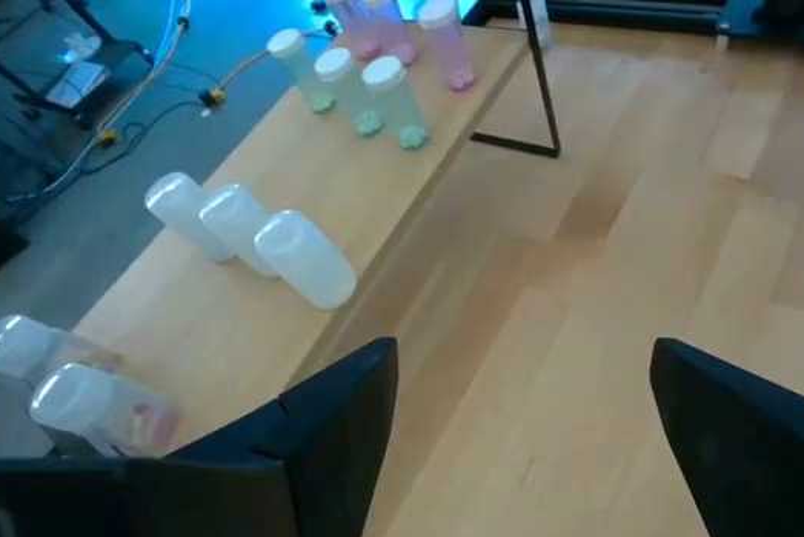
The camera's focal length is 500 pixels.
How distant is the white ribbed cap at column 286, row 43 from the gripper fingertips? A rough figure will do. roughly 36 centimeters
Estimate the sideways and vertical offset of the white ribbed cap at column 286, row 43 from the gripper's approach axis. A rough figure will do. left: 15 centimeters; up: 10 centimeters
